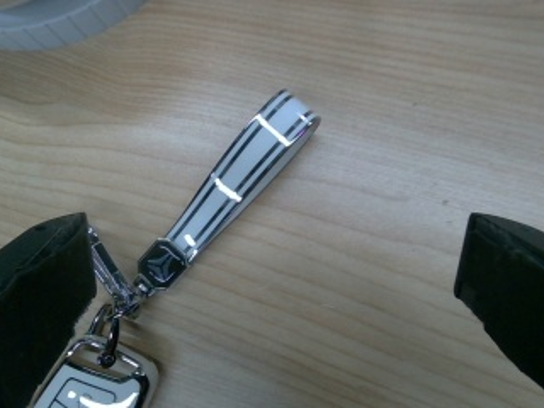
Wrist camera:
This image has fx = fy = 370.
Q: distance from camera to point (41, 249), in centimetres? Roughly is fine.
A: Roughly 7 cm from the viewpoint.
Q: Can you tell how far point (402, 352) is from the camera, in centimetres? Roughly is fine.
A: Approximately 14 cm.
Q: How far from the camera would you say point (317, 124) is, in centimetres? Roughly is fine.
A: I'd say 14 cm.
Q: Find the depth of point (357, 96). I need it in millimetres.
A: 151 mm, roughly.
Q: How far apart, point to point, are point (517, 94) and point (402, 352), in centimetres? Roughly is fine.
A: My estimate is 11 cm.
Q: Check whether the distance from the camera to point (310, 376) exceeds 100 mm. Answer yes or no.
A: yes
